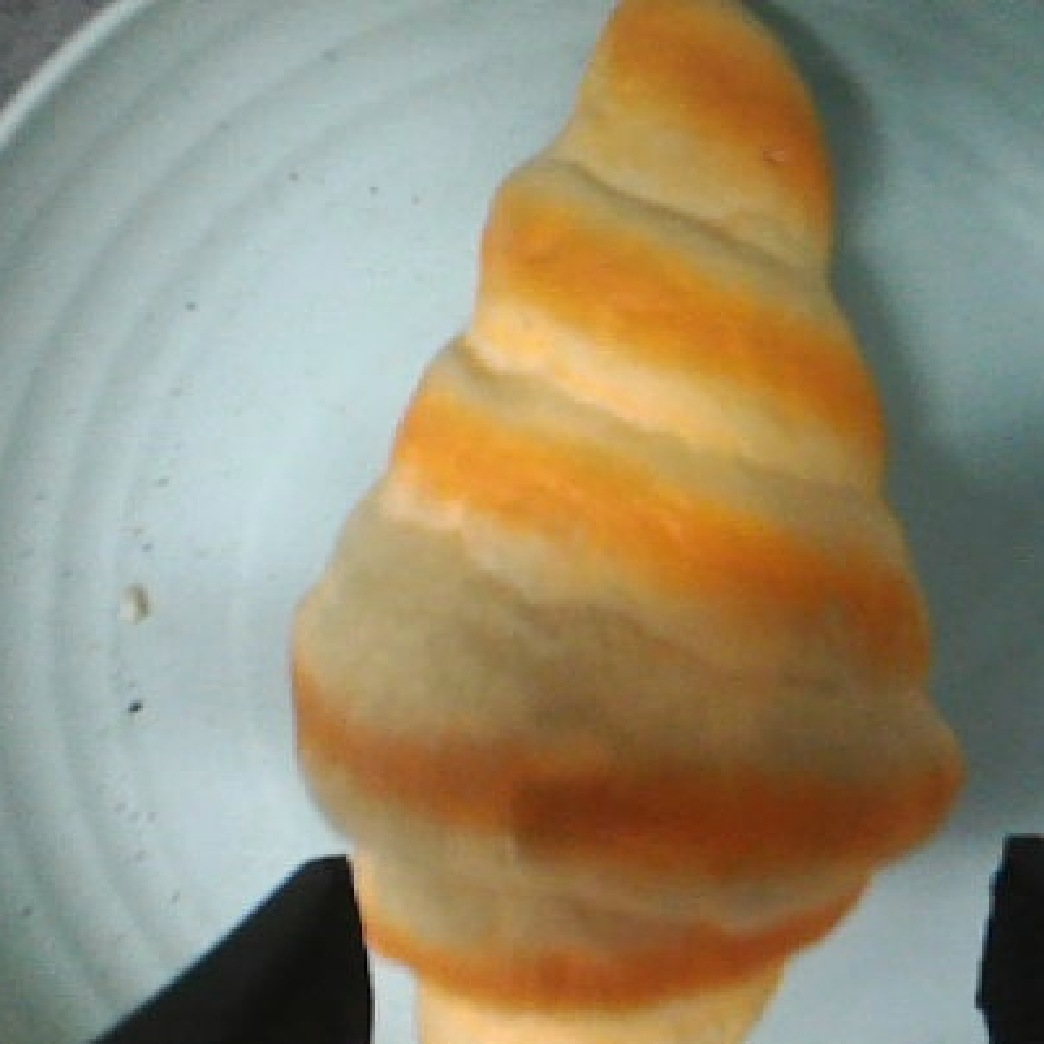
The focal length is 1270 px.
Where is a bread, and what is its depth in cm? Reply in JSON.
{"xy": [623, 735], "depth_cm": 13.5}
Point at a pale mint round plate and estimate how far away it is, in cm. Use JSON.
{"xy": [167, 311], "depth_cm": 17.3}
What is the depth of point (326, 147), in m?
0.173
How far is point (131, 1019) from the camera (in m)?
0.087
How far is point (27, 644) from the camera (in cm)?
17.5
